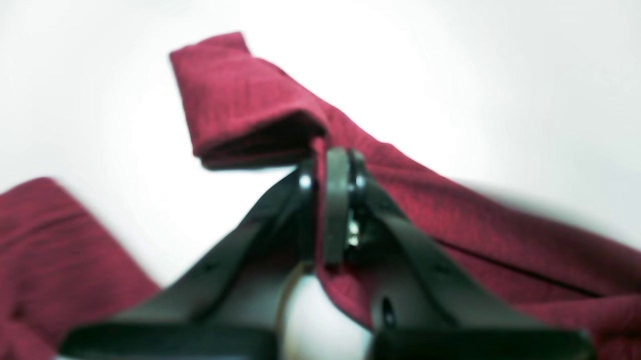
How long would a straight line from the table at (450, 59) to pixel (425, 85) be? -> Close to 22 mm.
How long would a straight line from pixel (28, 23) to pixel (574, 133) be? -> Close to 291 mm.
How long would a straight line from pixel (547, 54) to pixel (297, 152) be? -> Close to 146 mm.
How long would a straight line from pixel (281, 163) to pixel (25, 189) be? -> Close to 113 mm.
